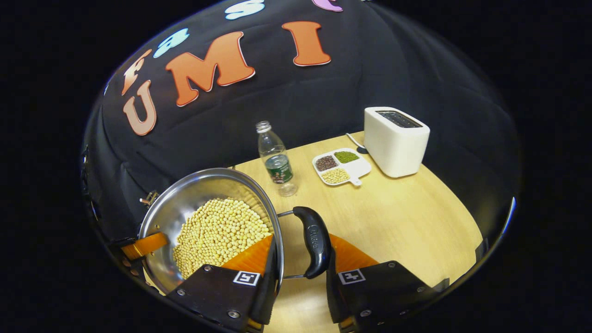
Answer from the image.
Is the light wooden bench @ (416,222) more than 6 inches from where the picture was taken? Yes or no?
yes
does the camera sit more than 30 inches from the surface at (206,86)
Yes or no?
no
